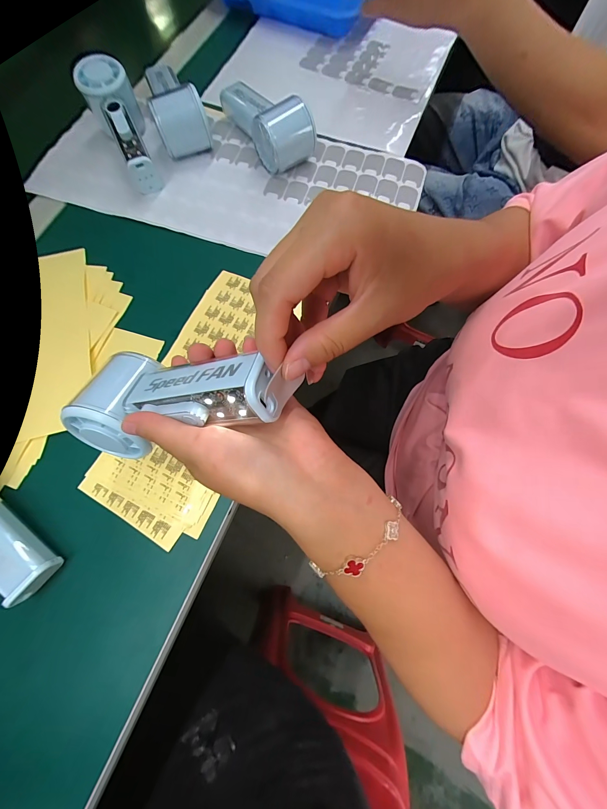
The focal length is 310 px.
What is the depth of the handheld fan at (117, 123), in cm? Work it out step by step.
Edge pixels: (86, 55), (162, 187)
Actual span ≈ 18.6 cm
Span in pixels = √((162 − 86)² + (187 − 55)²) = 152 px
Depth = focal length × actual span / span in pixels = 310 × 18.6 / 152 = 37.9 cm
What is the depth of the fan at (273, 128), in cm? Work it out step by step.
Edge pixels: (236, 82), (297, 165)
Actual span ≈ 12.7 cm
Span in pixels = √((297 − 236)² + (165 − 82)²) = 103 px
Depth = focal length × actual span / span in pixels = 310 × 12.7 / 103 = 38.2 cm
